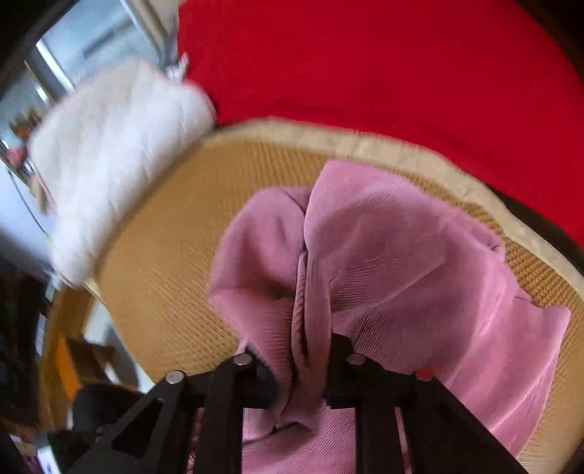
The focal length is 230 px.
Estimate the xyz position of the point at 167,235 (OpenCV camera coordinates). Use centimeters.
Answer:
(-20.8, -3.4, 32.2)

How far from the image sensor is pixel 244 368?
7.3cm

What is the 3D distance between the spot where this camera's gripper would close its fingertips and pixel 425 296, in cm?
10.2

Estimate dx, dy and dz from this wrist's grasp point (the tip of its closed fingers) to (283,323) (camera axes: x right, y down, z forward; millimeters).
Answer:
(-7, -6, -29)

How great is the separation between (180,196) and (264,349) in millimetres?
366

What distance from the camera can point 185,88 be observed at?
0.387 meters

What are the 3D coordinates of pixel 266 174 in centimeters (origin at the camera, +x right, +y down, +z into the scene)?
(-4.3, -12.2, 31.7)

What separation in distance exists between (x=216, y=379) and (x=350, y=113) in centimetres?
38.9

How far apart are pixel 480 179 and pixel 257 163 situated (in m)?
0.350

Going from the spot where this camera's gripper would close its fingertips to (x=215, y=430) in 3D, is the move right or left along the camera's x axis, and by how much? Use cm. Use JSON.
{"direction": "left", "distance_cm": 2.2}

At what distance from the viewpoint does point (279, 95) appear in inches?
13.95

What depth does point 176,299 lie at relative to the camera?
10.61 inches

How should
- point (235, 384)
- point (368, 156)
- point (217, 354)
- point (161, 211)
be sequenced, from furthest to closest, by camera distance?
point (161, 211)
point (368, 156)
point (217, 354)
point (235, 384)

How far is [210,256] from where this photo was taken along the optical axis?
28.1cm

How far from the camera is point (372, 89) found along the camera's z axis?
0.878 ft

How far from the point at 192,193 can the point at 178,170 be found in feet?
0.386

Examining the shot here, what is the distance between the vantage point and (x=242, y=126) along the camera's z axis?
408 mm

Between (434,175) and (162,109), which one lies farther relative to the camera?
(162,109)

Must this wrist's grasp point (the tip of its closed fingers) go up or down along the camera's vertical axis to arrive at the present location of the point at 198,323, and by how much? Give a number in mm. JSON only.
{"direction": "down", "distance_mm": 46}

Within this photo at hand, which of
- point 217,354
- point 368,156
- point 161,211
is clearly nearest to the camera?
point 217,354

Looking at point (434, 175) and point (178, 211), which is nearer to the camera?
point (434, 175)

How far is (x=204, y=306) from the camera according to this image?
25.5 centimetres

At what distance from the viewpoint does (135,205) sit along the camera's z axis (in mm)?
401

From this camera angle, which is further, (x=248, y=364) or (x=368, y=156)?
(x=368, y=156)

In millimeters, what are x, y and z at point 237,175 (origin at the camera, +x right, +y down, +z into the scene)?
(-92, -130, 333)

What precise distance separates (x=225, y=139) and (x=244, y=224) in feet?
1.137

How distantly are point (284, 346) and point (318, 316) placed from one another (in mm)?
19
